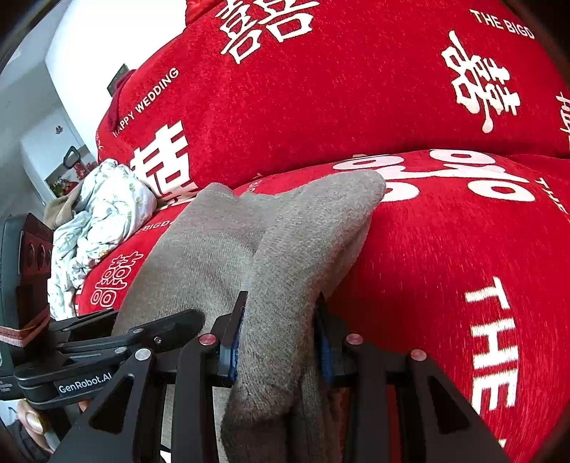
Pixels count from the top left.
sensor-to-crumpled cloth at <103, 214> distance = 576 millimetres
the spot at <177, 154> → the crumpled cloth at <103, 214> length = 349 millimetres
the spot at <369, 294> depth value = 163 millimetres
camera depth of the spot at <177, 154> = 566 millimetres
